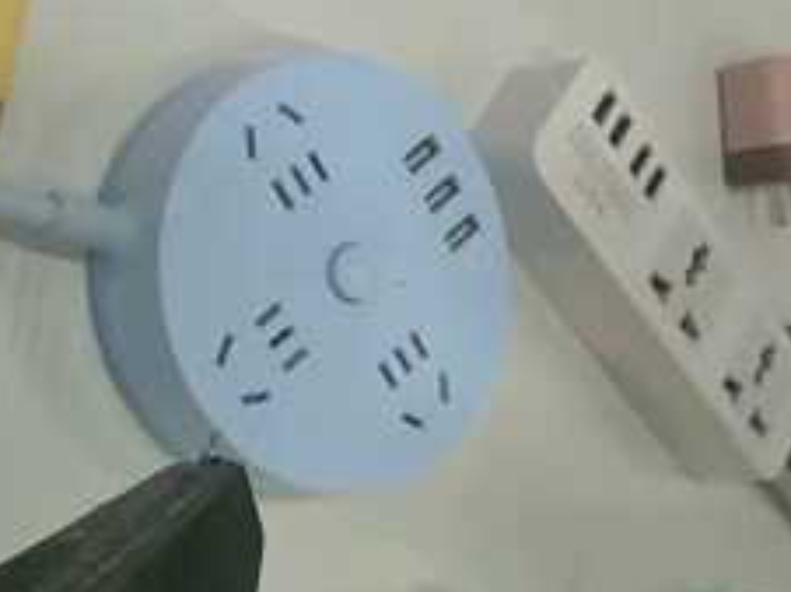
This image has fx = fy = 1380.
Camera's view: is rightward or leftward the way to push the white multi-socket strip @ (617, 239) so it ends up touching the round light-blue power strip @ (306, 306)? -> Leftward
Turn this picture upside down. Is the round light-blue power strip @ (306, 306) then on the left or right of the white multi-socket strip @ (617, 239)? -> Right
